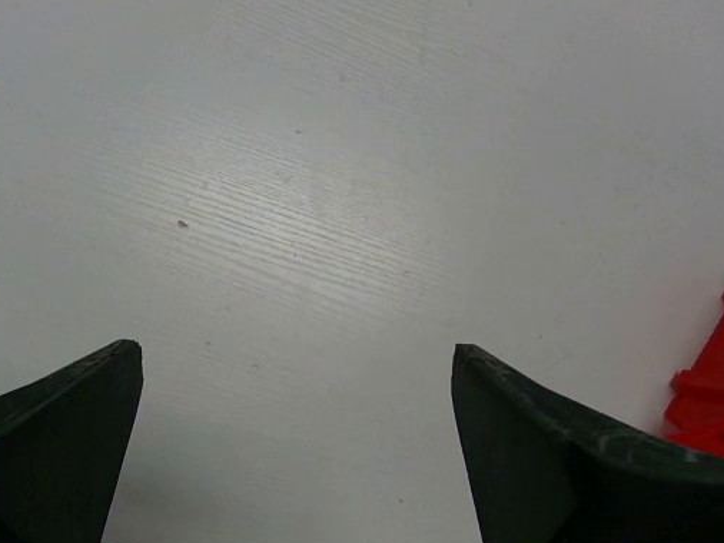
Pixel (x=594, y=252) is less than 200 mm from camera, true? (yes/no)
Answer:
no
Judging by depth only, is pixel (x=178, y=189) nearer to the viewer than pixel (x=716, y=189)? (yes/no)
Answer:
yes
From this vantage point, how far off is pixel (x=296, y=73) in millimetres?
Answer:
The camera is 391 mm from pixel (x=296, y=73).
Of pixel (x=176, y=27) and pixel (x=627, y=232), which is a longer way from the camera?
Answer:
Farther: pixel (x=627, y=232)
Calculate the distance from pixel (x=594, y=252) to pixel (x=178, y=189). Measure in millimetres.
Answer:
Straight line: 317 mm.
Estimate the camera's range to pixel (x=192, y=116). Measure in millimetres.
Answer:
Approximately 367 mm.
